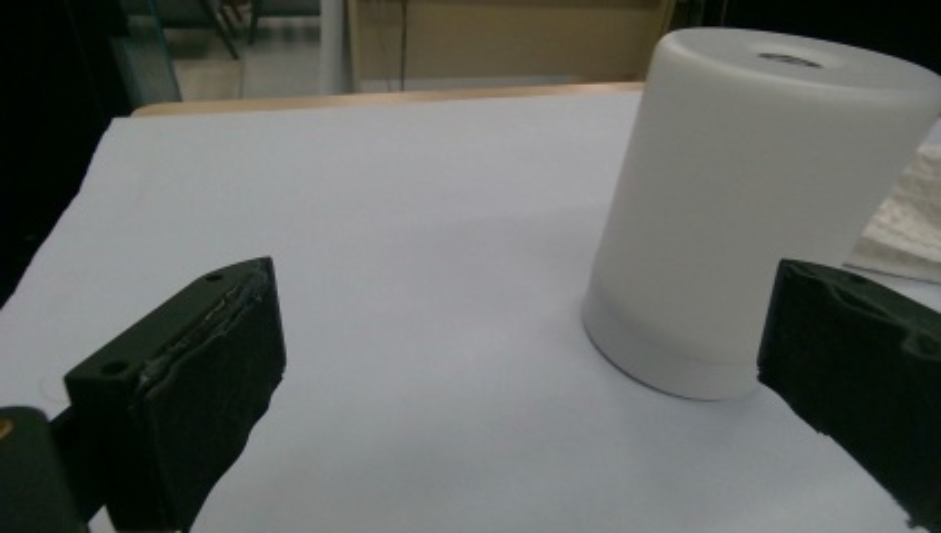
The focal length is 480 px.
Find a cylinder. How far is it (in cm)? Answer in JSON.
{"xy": [744, 209], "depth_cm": 15.2}
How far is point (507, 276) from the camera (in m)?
0.25
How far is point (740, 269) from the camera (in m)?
0.16
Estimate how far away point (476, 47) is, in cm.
160.1
